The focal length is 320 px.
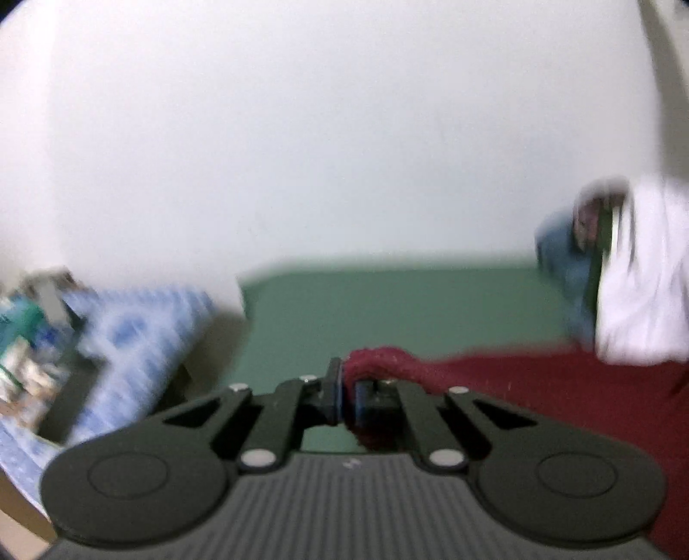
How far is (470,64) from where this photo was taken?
379 mm

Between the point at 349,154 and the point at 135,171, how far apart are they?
42.3 cm

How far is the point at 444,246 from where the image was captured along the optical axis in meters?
0.549

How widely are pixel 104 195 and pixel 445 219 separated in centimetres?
70.0

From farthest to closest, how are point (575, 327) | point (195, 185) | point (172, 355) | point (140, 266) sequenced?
point (140, 266)
point (195, 185)
point (172, 355)
point (575, 327)

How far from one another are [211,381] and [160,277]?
0.257m

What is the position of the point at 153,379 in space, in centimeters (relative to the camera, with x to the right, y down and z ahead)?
(-26.2, 12.0, 33.9)

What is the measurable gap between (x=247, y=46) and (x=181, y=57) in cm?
12.7

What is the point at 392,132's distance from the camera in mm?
453

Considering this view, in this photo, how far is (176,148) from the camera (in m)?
0.464

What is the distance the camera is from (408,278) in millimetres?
467

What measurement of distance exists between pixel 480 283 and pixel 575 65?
43.2 centimetres

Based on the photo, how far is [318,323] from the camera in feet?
1.310

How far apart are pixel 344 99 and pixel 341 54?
76mm

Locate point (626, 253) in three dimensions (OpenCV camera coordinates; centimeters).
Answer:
(34.8, -4.2, 29.6)

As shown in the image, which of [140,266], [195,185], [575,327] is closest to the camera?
[575,327]

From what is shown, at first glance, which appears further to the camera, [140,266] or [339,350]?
[140,266]

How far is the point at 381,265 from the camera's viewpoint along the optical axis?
51.0 centimetres

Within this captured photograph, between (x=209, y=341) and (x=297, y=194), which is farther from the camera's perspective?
(x=209, y=341)

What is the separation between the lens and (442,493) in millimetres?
48

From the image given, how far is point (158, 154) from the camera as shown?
46.7cm

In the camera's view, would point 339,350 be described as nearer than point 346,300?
Yes

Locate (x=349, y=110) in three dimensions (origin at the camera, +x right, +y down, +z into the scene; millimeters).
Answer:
(-9, -271, 436)
